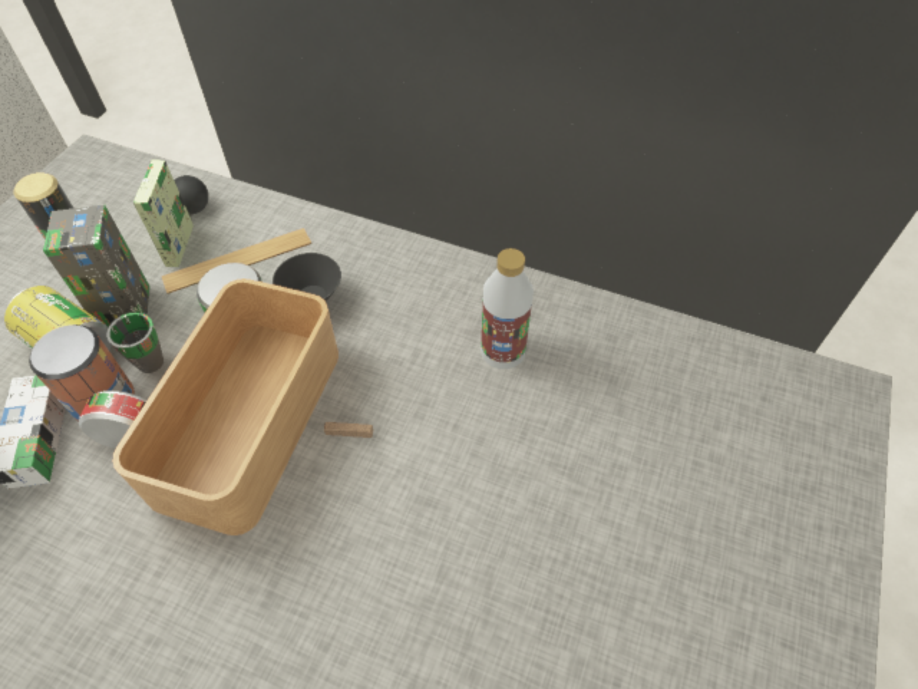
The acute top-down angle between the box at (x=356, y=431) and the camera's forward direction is 86 deg.
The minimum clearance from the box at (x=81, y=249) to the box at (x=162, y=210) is 3.7 cm.
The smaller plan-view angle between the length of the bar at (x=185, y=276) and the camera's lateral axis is 27 deg.
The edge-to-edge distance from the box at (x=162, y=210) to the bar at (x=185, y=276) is 0.8 cm.
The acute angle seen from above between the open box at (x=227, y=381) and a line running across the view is 73 deg.
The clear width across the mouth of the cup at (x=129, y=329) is 4.6 cm.
